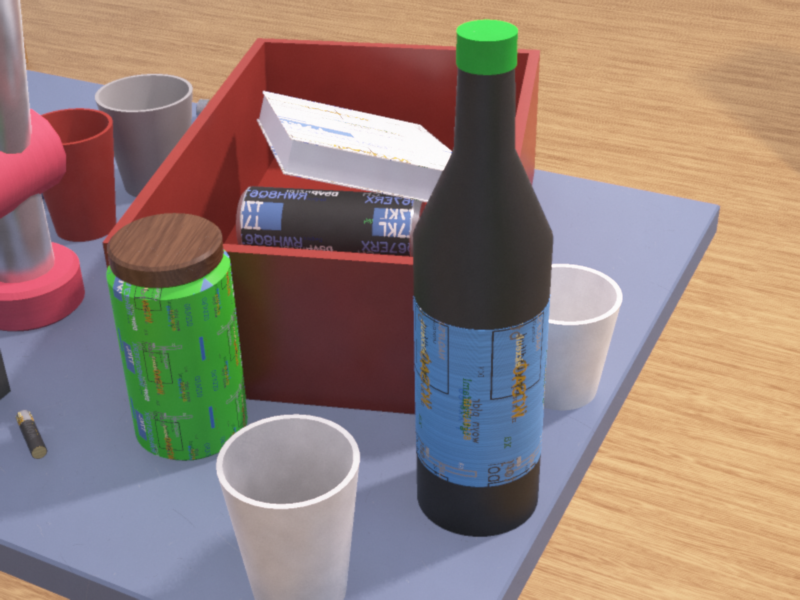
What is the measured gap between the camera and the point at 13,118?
32.44 inches

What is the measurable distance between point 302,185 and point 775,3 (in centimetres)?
304.7

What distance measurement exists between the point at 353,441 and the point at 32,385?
12.53 inches

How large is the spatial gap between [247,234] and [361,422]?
0.17 m

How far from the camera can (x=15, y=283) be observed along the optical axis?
0.89 m

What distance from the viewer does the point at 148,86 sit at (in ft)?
3.58

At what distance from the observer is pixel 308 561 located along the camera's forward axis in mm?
615

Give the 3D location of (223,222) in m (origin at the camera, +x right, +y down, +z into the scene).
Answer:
(-0.149, -0.066, 0.993)

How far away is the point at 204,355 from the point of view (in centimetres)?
72.2

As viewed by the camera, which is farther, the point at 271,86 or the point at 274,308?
the point at 271,86

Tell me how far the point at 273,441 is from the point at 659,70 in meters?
2.83

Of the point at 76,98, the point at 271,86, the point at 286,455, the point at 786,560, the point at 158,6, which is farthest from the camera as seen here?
the point at 158,6

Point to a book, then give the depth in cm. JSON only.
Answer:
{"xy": [352, 148], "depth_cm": 82.2}

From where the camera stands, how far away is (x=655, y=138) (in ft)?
9.53

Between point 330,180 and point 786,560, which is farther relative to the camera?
point 786,560

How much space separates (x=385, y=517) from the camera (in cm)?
71.8

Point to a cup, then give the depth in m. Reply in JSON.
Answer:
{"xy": [297, 532], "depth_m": 0.599}

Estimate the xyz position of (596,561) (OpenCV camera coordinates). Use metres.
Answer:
(0.286, 0.381, 1.707)

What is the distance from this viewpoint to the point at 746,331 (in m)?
2.19
